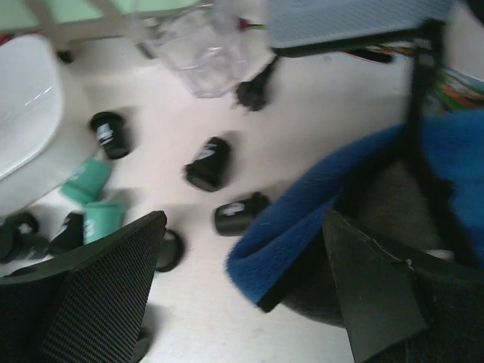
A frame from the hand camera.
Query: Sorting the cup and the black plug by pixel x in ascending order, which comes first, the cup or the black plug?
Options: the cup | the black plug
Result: the cup
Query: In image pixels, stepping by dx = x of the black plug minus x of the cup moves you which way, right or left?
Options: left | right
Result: right
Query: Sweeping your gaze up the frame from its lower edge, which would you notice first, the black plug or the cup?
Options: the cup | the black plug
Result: the cup
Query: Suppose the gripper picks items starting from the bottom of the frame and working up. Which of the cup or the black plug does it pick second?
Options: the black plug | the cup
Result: the black plug
